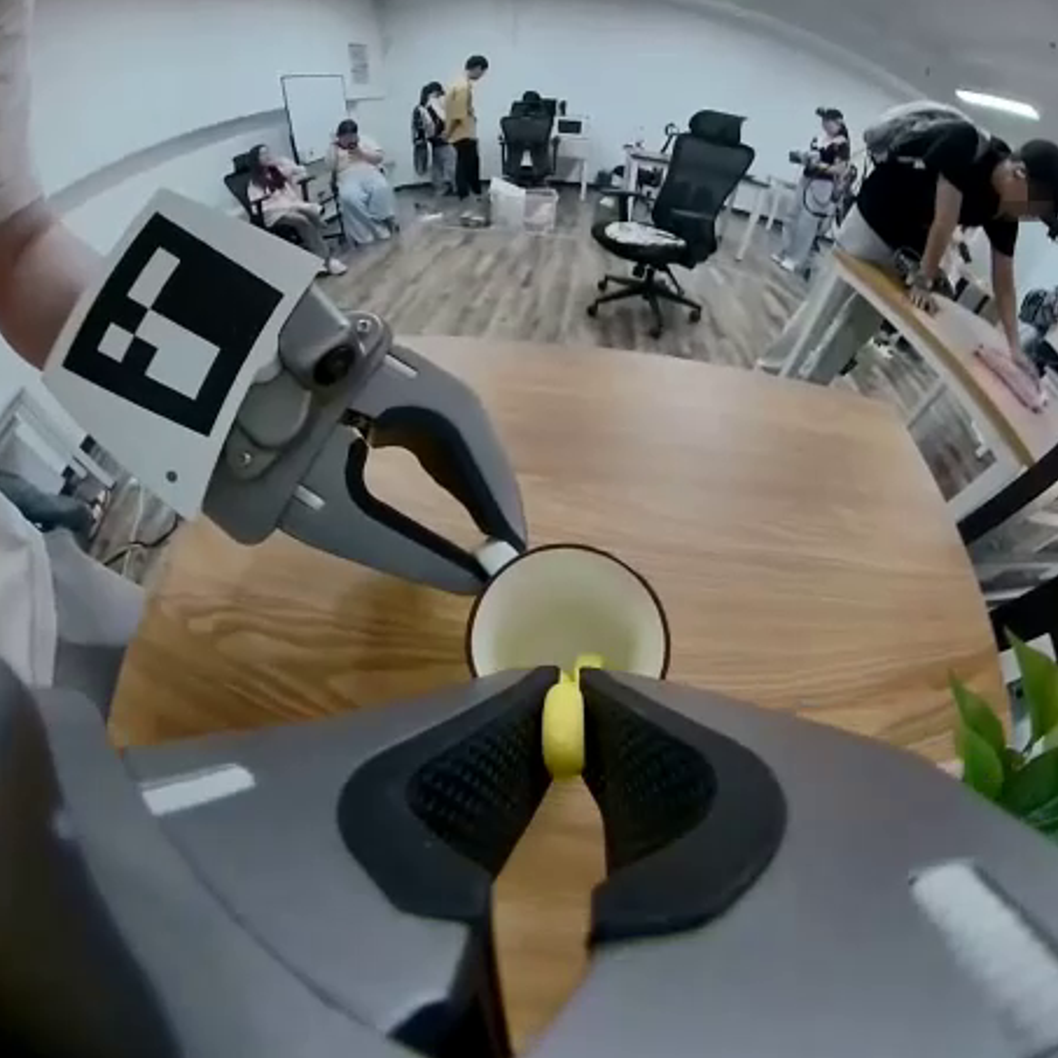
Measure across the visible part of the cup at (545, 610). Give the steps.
Real size ≈ 7.6 cm
Endpoints: (473, 609), (664, 612)
Size in pixels = √((664 - 473)² + (612 - 609)²) = 191 px
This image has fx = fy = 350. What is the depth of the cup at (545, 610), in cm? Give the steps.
Depth = focal length · real size / size in pixels = 350 · 7.6 / 191 = 13.9 cm
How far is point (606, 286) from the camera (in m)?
2.129
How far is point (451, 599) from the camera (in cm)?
23.0
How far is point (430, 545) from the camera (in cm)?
15.3
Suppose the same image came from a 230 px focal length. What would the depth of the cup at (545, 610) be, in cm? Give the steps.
Depth = focal length · real size / size in pixels = 230 · 7.6 / 191 = 9.2 cm
